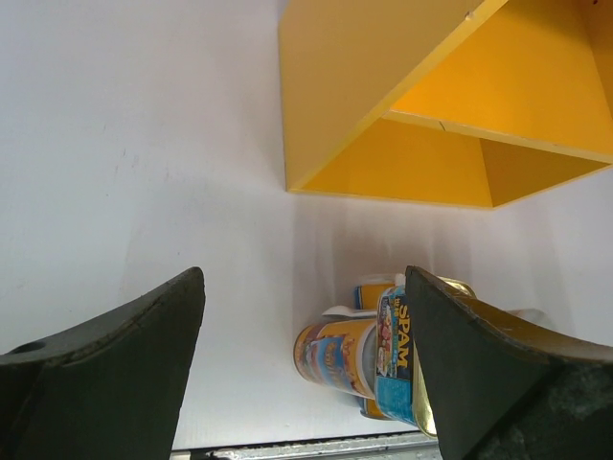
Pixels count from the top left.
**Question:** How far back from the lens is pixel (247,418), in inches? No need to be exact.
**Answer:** about 14 in

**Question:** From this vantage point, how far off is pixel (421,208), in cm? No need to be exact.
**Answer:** about 53 cm

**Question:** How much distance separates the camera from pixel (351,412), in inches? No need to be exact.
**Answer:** about 16 in

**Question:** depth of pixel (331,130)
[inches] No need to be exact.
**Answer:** about 14 in

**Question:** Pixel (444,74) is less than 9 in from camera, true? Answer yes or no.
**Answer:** no

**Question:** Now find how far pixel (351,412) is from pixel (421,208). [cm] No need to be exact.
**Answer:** about 28 cm

